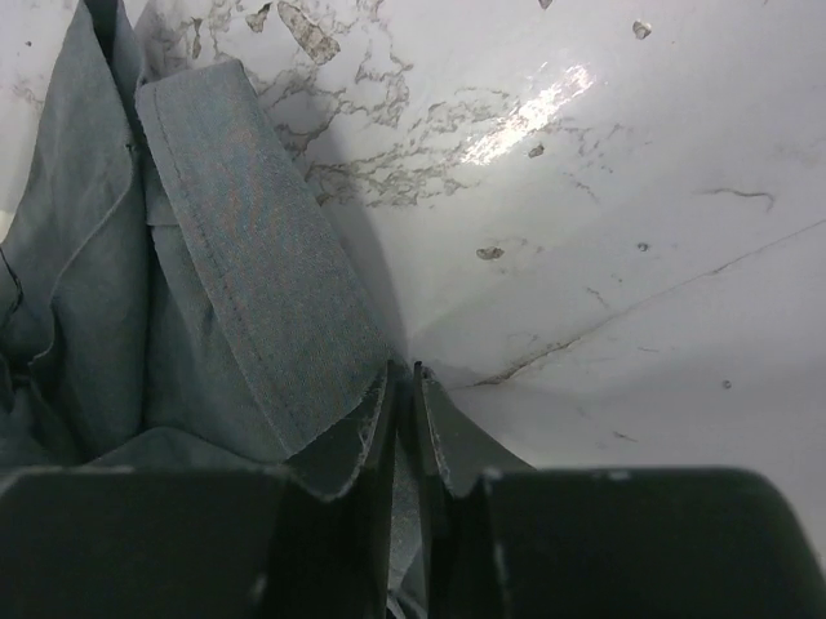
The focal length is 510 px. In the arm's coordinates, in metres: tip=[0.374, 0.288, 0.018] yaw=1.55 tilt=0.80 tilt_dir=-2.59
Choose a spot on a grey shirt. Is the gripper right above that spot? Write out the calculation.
Grey shirt: pixel (245, 271)
Spot straight below the gripper: (404, 381)
Offset right in the image ≈ -0.040 m
Offset up in the image ≈ 0.033 m
Image right, in the arm's axes = (cos(yaw), sin(yaw)) = (cos(1.55), sin(1.55)) = (0.021, 1.000)
Image up, in the arm's axes = (-sin(yaw), cos(yaw)) = (-1.000, 0.021)
Move = offset right × image right + offset up × image up = -0.040 × (0.021, 1.000) + 0.033 × (-1.000, 0.021) = (-0.034, -0.039) m
New position = tip + move = (0.374, 0.288) + (-0.034, -0.039) = (0.340, 0.249) m
Distance to move = √((-0.034)² + (-0.039)²) = 0.052 m
Lined up (within 0.02 m)? 0.052 ≥ 0.02, so no
